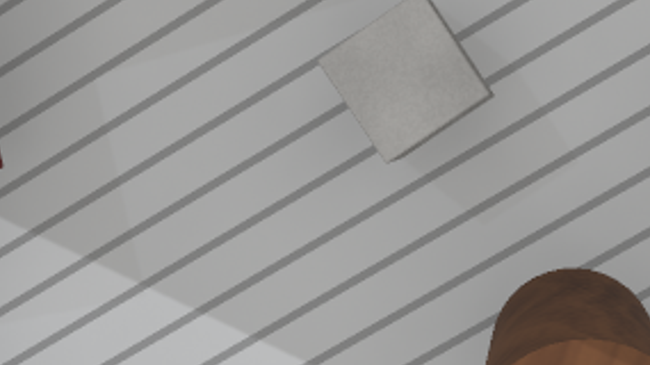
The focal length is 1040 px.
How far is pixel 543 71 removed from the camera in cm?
23.9

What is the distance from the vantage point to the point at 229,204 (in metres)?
0.257

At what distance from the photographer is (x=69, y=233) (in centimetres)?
26.6

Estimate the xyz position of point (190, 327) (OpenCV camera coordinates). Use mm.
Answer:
(-33, 36, 261)

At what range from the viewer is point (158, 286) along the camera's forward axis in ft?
0.860

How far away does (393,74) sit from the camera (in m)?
0.220

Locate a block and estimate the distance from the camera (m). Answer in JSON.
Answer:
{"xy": [404, 76], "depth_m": 0.220}

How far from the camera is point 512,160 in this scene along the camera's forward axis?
0.242 metres

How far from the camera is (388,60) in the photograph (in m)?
0.220

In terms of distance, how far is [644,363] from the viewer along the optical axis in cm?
16.4

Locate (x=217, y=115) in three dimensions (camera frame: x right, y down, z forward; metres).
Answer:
(-0.025, -0.016, 0.256)
